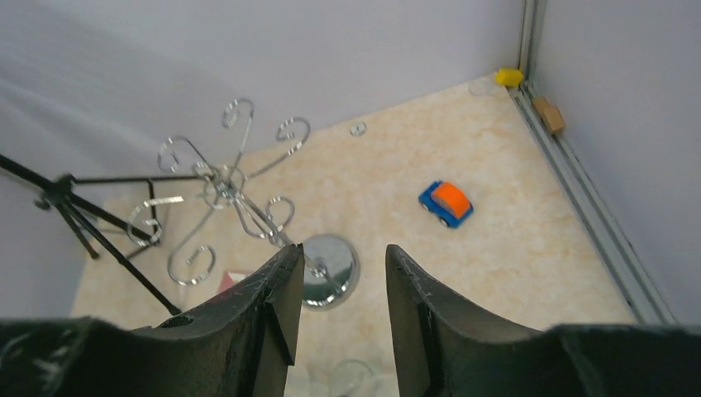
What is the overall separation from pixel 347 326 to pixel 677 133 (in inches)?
21.16

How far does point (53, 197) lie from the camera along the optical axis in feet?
2.056

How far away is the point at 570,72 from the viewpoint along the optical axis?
63.1 cm

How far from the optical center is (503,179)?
672 millimetres

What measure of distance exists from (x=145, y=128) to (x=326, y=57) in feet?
1.486

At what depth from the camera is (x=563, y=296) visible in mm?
546

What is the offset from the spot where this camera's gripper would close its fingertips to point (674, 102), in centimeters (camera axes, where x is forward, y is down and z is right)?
(26.5, -13.5, 38.4)

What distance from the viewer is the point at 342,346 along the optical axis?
0.611 metres

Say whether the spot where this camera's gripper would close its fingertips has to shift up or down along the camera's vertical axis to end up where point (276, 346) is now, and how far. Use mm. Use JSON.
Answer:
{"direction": "down", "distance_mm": 17}

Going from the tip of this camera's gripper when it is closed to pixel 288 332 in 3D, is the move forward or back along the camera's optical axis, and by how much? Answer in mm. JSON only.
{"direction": "back", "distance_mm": 40}

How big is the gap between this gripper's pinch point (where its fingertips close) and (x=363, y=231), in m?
0.563

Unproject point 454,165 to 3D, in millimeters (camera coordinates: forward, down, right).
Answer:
(721, -71, 209)

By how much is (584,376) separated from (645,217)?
0.657m

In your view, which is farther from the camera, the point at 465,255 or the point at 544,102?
the point at 544,102

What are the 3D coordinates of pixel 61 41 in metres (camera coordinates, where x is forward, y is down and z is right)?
(0.633, -0.285, -0.518)

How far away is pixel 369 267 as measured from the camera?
66.8cm

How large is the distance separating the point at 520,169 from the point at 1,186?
45.29 inches

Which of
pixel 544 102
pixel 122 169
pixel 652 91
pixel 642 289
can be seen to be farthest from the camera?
pixel 122 169

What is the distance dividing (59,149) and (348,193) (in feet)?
2.283

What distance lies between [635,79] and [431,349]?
1.889ft

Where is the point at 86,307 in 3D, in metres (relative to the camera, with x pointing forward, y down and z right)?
(0.839, 0.252, -0.628)

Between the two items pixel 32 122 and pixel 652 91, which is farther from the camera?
pixel 32 122

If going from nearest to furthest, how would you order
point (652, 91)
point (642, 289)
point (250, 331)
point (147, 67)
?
1. point (250, 331)
2. point (652, 91)
3. point (642, 289)
4. point (147, 67)

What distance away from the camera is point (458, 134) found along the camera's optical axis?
0.755 meters

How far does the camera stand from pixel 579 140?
0.669 meters

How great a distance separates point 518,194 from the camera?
649 millimetres

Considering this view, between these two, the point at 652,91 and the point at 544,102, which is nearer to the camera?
the point at 652,91
